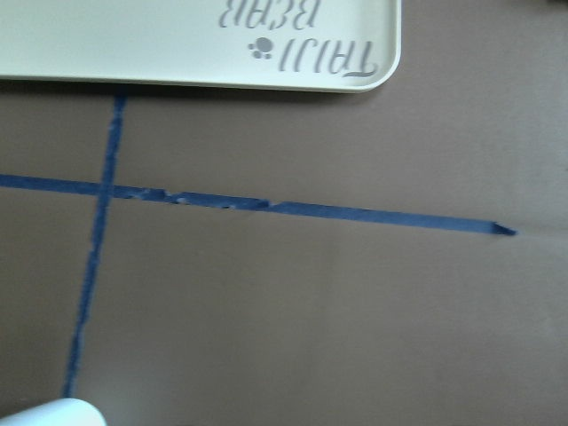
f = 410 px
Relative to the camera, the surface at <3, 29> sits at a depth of 33.5 cm.
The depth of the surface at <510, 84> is 33.5 cm.
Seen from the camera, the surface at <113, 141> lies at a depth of 32.5 cm.
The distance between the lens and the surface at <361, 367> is 30.6 cm.
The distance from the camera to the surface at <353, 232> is 31.8 cm.
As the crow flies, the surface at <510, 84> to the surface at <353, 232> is 17.9 cm.
